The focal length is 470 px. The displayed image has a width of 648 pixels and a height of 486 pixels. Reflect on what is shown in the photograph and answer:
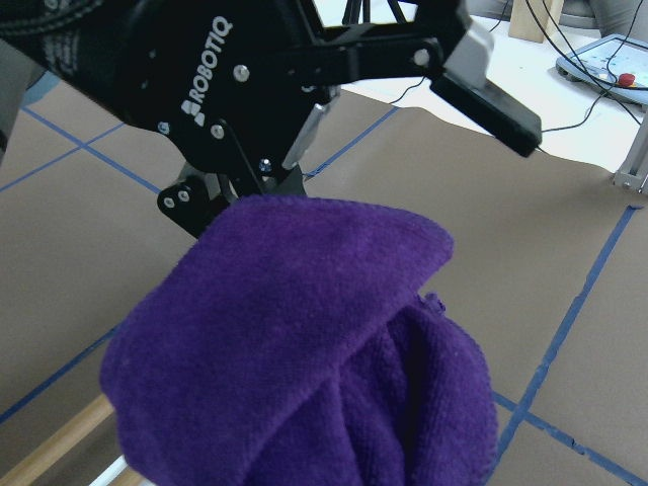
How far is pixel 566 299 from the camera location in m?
0.52

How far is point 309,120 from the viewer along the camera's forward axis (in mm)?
185

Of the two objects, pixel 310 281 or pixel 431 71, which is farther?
pixel 431 71

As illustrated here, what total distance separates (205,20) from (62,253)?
0.59 meters

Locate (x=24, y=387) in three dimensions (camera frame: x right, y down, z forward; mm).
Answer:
(-325, 158, 504)

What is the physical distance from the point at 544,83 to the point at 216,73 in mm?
1055

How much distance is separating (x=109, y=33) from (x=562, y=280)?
20.68 inches

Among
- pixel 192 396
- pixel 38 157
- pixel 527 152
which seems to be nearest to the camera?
pixel 192 396

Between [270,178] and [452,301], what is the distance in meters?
0.38

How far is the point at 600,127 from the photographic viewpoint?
2.983ft

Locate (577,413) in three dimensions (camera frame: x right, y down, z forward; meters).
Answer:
(0.233, 0.159, 0.431)

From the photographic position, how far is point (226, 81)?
0.18 metres

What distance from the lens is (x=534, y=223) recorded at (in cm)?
60.6

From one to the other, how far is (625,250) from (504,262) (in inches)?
5.69

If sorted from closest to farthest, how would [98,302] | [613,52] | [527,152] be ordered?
[527,152] → [98,302] → [613,52]

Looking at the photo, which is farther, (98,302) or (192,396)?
(98,302)

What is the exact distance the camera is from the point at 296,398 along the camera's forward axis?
11.7 cm

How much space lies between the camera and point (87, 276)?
61.2cm

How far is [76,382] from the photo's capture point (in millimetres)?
504

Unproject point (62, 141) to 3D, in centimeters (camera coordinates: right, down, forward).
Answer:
(-48.4, -18.5, 86.1)

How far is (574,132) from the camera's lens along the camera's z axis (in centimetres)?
90.8

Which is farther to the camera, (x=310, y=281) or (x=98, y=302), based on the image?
(x=98, y=302)
